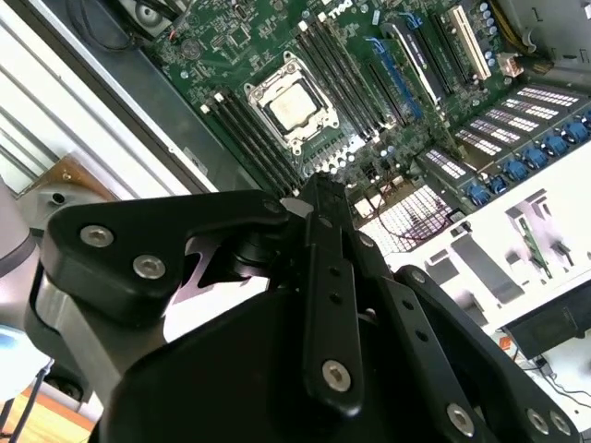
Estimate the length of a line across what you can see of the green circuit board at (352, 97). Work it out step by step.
Actual span: about 35.5 cm
Endpoints: (186, 97), (499, 97)
Apparent span = 499 - 186 = 313 px
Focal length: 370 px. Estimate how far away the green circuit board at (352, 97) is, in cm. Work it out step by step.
Depth = focal length * actual span / apparent span = 370 * 35.5 / 313 = 42.0 cm
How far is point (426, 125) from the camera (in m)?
0.429
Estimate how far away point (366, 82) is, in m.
0.408
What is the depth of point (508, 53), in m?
0.382
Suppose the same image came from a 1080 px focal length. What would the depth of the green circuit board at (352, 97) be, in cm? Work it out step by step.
Depth = focal length * actual span / apparent span = 1080 * 35.5 / 313 = 122.5 cm
